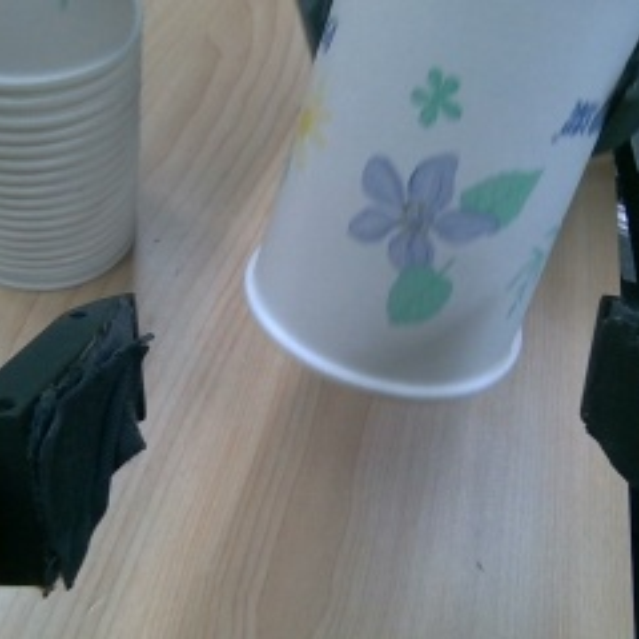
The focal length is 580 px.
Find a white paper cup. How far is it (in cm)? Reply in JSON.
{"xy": [461, 86], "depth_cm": 9.3}
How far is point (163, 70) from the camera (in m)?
0.30
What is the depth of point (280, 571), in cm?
18.9
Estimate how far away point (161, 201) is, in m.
0.25
